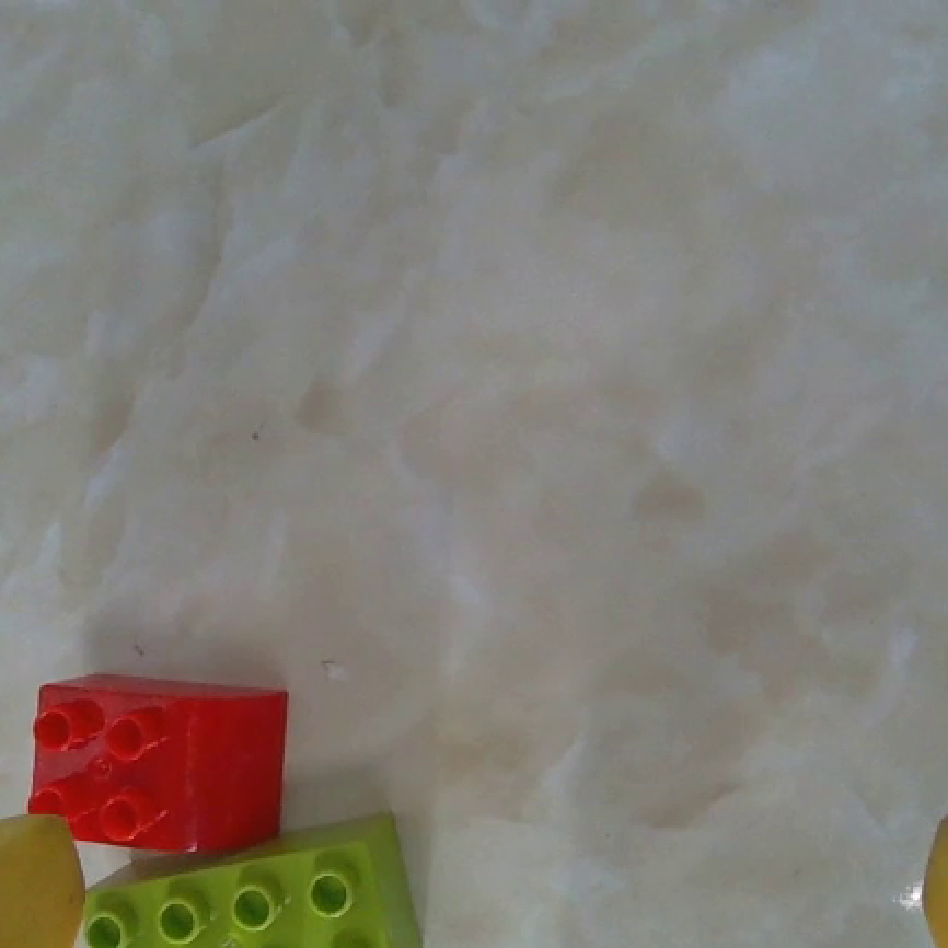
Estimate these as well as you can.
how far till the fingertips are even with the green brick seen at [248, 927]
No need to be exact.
approximately 5 cm

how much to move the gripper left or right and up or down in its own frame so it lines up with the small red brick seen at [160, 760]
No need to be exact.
left by 7 cm, down by 4 cm

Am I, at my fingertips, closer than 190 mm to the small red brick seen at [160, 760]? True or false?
true

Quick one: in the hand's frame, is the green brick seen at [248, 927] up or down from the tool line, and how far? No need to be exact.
down by 7 cm

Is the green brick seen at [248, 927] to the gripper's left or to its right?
left

